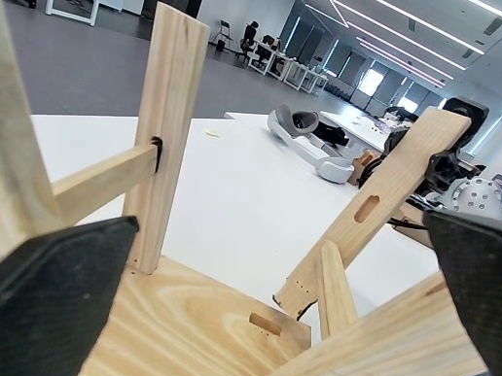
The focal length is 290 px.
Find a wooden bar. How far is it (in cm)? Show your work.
Position in the image: (438, 128)
Opposite edges: (284, 308), (452, 113)
Size in pixels = sqrt((452 - 284)**2 + (308 - 113)**2) = 257 px
Physical size ~ 24.2 cm
Depth = focal length * physical size / size in pixels = 290 * 24.2 / 257 = 27.3 cm
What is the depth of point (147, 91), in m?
0.19
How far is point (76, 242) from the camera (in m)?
0.07
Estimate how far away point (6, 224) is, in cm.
10.2
